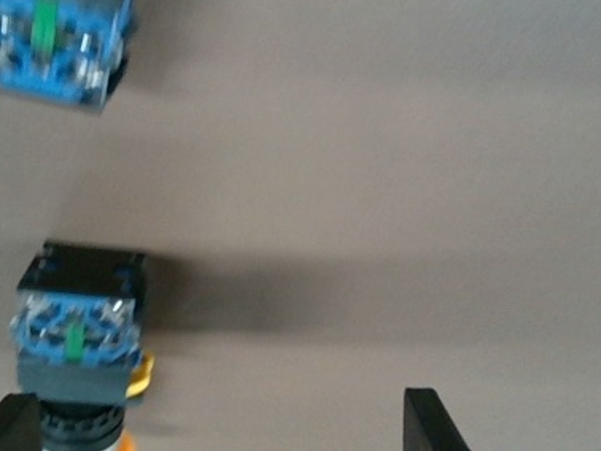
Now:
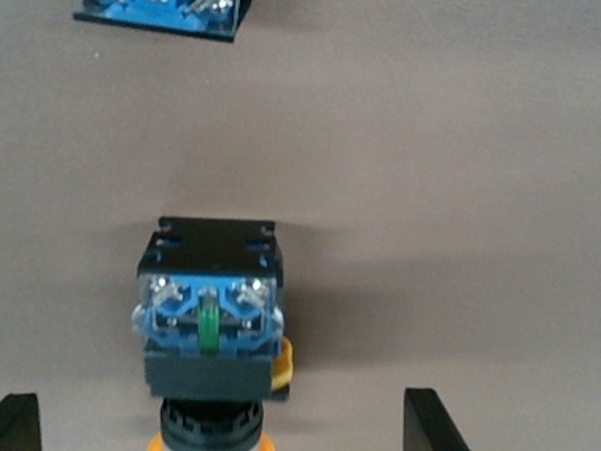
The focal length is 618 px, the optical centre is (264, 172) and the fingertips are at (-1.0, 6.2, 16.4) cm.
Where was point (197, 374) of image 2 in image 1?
[63, 379]
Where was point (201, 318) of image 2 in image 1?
[68, 332]
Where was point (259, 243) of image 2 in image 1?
[126, 270]
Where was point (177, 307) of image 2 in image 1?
[48, 321]
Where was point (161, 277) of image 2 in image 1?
[36, 294]
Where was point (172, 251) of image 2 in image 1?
[49, 273]
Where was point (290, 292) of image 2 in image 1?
[155, 312]
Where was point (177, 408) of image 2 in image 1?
[45, 408]
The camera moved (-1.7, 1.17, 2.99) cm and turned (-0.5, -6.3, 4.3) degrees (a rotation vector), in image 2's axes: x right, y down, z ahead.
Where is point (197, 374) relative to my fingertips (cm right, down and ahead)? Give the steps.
Same point in image 1: (63, 379)
Lens distortion: small
Without the rotation = (63, 379) rotated by (0.5, 6.3, -4.3) degrees = (151, 379)
Shift in x = 151 - 197 = -46 px
Pixels from centre = 151 - 264 = -113 px
Depth = (focal length * move right - pixels from centre * move ahead) / shift = (618 * (-1.7) - (-113) * 2.99) / (-46) = (-1050.6 - (-337.87)) / (-46) = -712.73 / (-46) = 15.5 cm
Right of the camera = (x - centre x) * depth / focal length = (197 - 264) * 15.5 / 618 = -1.7 cm
Down from the camera = (y - centre y) * depth / focal length = (374 - 172) * 15.5 / 618 = 5.1 cm
Offset = (right, down, depth) - fingertips = (-1.7, 5.1, 15.5) - (-1.0, 6.2, 16.4) = (-0.7, -1.1, -0.9) cm
Between the fingers? maybe
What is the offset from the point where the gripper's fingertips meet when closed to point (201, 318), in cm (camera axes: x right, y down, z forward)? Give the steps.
Same point in image 1: (68, 332)
Lens distortion: small
Without the rotation = (68, 332) rotated by (0.5, 6.3, -4.3) degrees = (153, 333)
Shift in x = 153 - 201 = -48 px
Pixels from centre = 153 - 264 = -111 px
Depth = (focal length * move right - pixels from centre * move ahead) / shift = (618 * (-1.7) - (-111) * 2.99) / (-48) = (-1050.6 - (-331.89)) / (-48) = -718.71 / (-48) = 15.0 cm
Right of the camera = (x - centre x) * depth / focal length = (201 - 264) * 15.0 / 618 = -1.5 cm
Down from the camera = (y - centre y) * depth / focal length = (318 - 172) * 15.0 / 618 = 3.5 cm
Offset = (right, down, depth) - fingertips = (-1.5, 3.5, 15.0) - (-1.0, 6.2, 16.4) = (-0.5, -2.7, -1.4) cm
Between the fingers? no
